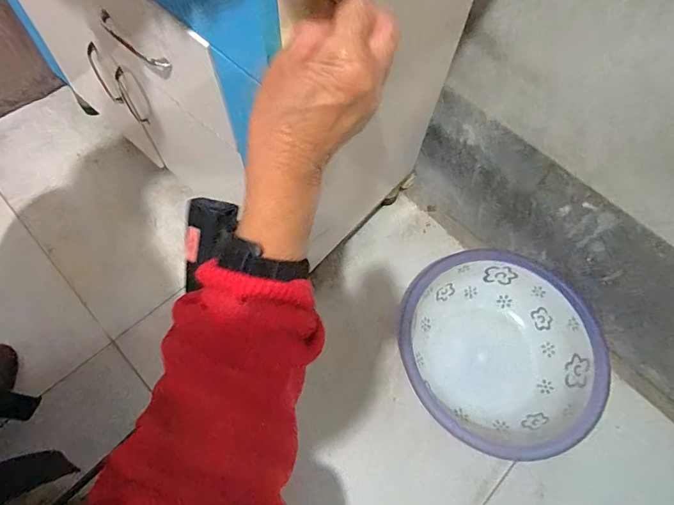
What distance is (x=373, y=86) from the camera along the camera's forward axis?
256 mm

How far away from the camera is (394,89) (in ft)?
2.046

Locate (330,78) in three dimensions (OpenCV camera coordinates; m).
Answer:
(-0.004, -0.103, 0.250)

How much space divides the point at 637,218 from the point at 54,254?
3.219ft

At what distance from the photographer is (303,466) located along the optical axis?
26.59 inches

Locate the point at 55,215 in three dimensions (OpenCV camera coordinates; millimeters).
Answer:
(-559, -73, 843)

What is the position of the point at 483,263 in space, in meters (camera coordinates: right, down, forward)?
(0.259, 0.020, 0.751)

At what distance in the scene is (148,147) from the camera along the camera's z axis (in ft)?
2.950

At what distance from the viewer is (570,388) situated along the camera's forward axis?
69.7cm

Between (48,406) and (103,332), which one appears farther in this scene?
(103,332)

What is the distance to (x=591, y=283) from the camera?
28.17 inches

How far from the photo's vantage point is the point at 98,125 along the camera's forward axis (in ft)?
3.078

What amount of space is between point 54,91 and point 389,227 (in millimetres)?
821

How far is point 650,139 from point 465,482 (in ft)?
1.806

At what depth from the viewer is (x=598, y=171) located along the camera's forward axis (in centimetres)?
58.3

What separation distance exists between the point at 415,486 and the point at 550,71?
64.3 cm

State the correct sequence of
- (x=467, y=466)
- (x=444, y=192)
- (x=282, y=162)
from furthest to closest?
1. (x=444, y=192)
2. (x=467, y=466)
3. (x=282, y=162)

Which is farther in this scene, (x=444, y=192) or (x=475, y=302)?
(x=444, y=192)

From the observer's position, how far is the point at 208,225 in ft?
0.974

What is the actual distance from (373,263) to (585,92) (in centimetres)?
44.1

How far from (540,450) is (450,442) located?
13.5 cm

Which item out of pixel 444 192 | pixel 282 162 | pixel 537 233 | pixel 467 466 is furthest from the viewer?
pixel 444 192

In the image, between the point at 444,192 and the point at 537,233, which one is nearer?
the point at 537,233
